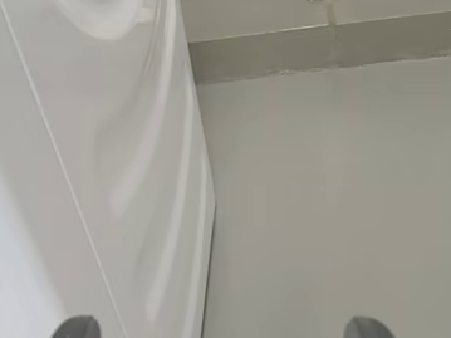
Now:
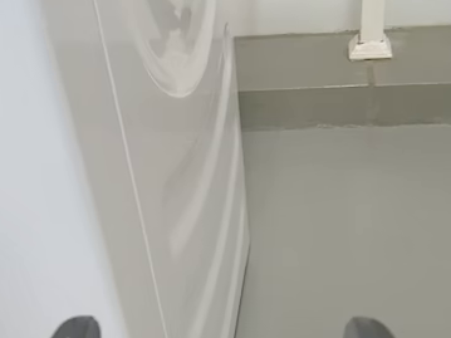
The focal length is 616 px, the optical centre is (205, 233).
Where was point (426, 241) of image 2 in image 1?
[399, 182]
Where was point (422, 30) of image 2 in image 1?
out of view
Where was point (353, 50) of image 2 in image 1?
out of view
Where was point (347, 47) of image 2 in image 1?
out of view
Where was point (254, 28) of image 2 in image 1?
out of view
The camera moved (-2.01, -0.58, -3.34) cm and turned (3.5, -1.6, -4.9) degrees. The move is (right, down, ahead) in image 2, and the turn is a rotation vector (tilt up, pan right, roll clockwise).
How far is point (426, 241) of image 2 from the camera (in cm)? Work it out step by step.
In image 1: (399, 182)
Lens distortion: small
Corrected for the turn = (399, 182) rotated by (-3.5, 1.6, 4.9) degrees = (420, 237)
Disparity in x = 420 - 426 = -6 px, too small to triangulate
Depth by eye ≈ 73.6 cm
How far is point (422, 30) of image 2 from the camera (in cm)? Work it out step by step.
In image 1: out of view, so can't triangulate
Depth by eye ≈ 109.1 cm
